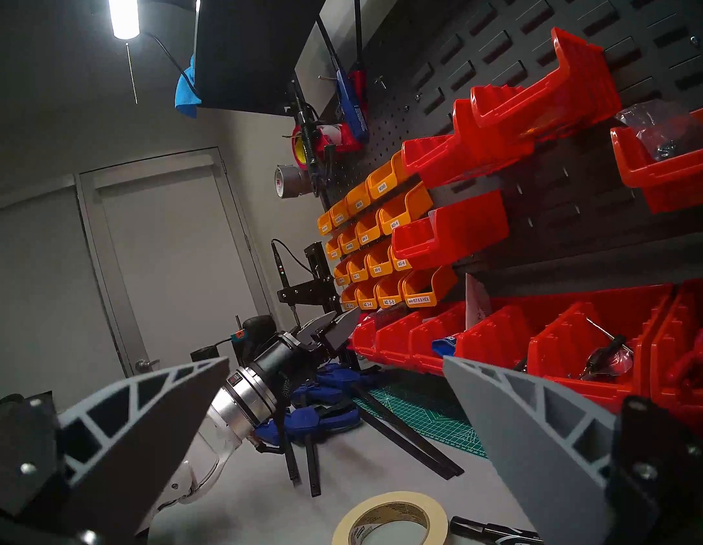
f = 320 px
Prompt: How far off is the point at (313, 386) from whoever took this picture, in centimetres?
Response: about 73.7 cm

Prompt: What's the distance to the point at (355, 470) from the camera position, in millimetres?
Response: about 425 mm

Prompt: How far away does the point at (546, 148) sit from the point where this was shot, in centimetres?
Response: about 39.9 cm

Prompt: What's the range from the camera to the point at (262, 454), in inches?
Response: about 21.3 in

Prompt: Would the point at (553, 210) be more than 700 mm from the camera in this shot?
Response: no

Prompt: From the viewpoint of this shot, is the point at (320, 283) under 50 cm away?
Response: no

